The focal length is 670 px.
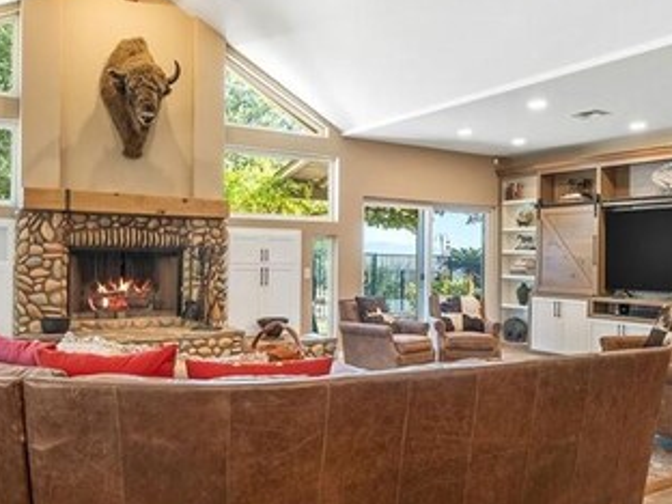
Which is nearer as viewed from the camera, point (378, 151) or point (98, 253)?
point (98, 253)

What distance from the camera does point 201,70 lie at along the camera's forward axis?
730 centimetres

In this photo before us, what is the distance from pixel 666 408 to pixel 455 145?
5.10m

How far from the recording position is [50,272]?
21.1ft

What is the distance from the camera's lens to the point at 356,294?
27.8ft

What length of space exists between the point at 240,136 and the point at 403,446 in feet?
19.7

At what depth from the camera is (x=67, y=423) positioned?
6.25 feet

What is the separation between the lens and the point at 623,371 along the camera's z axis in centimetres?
286

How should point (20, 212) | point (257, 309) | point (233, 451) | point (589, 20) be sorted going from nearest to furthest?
point (233, 451), point (589, 20), point (20, 212), point (257, 309)

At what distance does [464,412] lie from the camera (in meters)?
2.36

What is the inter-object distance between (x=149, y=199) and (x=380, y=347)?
279cm

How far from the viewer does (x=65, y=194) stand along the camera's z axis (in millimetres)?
6437

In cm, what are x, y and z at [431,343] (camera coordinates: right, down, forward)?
(94, 91, 665)

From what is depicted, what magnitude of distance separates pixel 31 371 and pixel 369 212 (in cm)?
694

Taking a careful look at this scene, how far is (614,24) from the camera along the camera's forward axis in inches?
193

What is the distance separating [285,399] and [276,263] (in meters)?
5.90

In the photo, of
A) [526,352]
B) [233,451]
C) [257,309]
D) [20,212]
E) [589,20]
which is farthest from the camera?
[526,352]

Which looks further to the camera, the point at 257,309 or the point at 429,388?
the point at 257,309

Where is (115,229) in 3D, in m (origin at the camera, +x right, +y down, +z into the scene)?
(-2.28, -0.23, 6.84)

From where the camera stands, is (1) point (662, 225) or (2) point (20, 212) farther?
(1) point (662, 225)

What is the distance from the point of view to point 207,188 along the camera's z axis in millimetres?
7292

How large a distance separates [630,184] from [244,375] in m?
7.44

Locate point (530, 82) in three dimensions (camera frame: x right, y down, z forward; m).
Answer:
(1.70, -1.48, 5.92)
